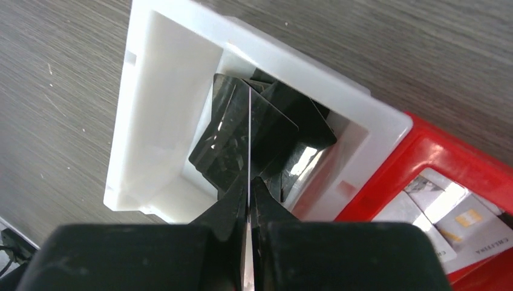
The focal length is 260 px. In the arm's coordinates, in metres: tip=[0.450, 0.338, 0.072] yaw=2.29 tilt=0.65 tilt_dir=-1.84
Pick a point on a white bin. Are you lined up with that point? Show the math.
White bin: at (151, 109)
Going straight down, the gripper lands at: (269, 157)
Offset right in the picture ≈ -0.055 m
Offset up in the picture ≈ 0.037 m
Picture right, in the arm's axes = (cos(yaw), sin(yaw)) = (cos(2.29), sin(2.29)) = (-0.659, 0.752)
Picture up, in the arm's axes = (-sin(yaw), cos(yaw)) = (-0.752, -0.659)
Move = offset right × picture right + offset up × picture up = -0.055 × (-0.659, 0.752) + 0.037 × (-0.752, -0.659) = (0.008, -0.066) m
Target = tip + move = (0.450, 0.338) + (0.008, -0.066) = (0.458, 0.272) m
Distance to move = √(0.008² + (-0.066)²) = 0.066 m
Lined up (within 0.02 m)? 0.066 ≥ 0.02, so no
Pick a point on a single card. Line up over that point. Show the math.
Single card: at (248, 134)
Going straight down, the gripper lands at: (269, 157)
Offset right in the picture ≈ -0.016 m
Offset up in the picture ≈ 0.015 m
Picture right, in the arm's axes = (cos(yaw), sin(yaw)) = (cos(2.29), sin(2.29)) = (-0.659, 0.752)
Picture up, in the arm's axes = (-sin(yaw), cos(yaw)) = (-0.752, -0.659)
Move = offset right × picture right + offset up × picture up = -0.016 × (-0.659, 0.752) + 0.015 × (-0.752, -0.659) = (-0.001, -0.022) m
Target = tip + move = (0.450, 0.338) + (-0.001, -0.022) = (0.449, 0.316) m
Distance to move = √((-0.001)² + (-0.022)²) = 0.022 m
Already lined up (within 0.02 m)? 0.022 ≥ 0.02, so no
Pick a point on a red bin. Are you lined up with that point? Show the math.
Red bin: at (435, 146)
Going straight down, the gripper lands at: (269, 157)
Offset right in the picture ≈ 0.080 m
Offset up in the picture ≈ 0.039 m
Picture right, in the arm's axes = (cos(yaw), sin(yaw)) = (cos(2.29), sin(2.29)) = (-0.659, 0.752)
Picture up, in the arm's axes = (-sin(yaw), cos(yaw)) = (-0.752, -0.659)
Move = offset right × picture right + offset up × picture up = 0.080 × (-0.659, 0.752) + 0.039 × (-0.752, -0.659) = (-0.082, 0.034) m
Target = tip + move = (0.450, 0.338) + (-0.082, 0.034) = (0.368, 0.372) m
Distance to move = √((-0.082)² + 0.034²) = 0.089 m
Lined up (within 0.02 m)? 0.089 ≥ 0.02, so no
